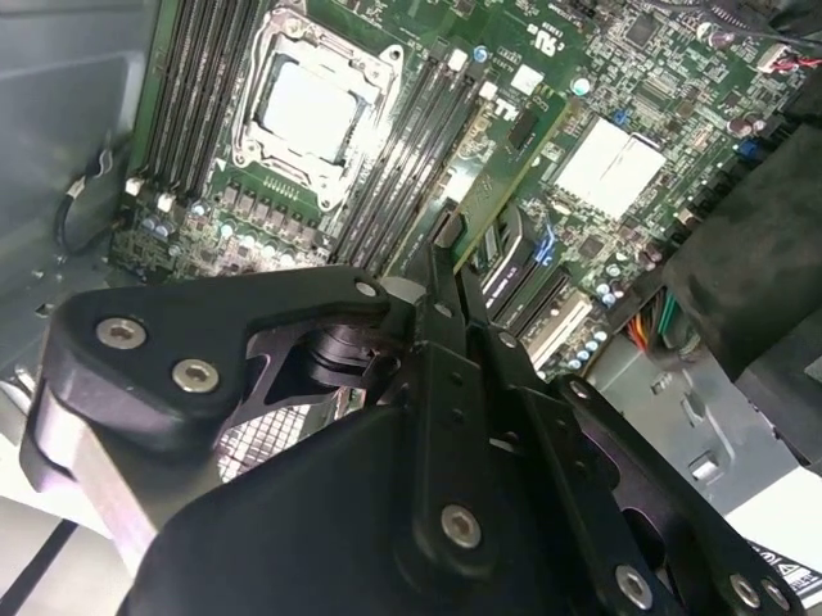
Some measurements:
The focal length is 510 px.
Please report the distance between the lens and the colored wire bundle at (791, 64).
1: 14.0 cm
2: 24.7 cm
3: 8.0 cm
2
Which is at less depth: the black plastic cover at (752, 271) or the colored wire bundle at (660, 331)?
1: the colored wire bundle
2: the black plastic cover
2
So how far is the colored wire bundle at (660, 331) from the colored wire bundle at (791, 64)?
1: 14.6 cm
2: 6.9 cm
1
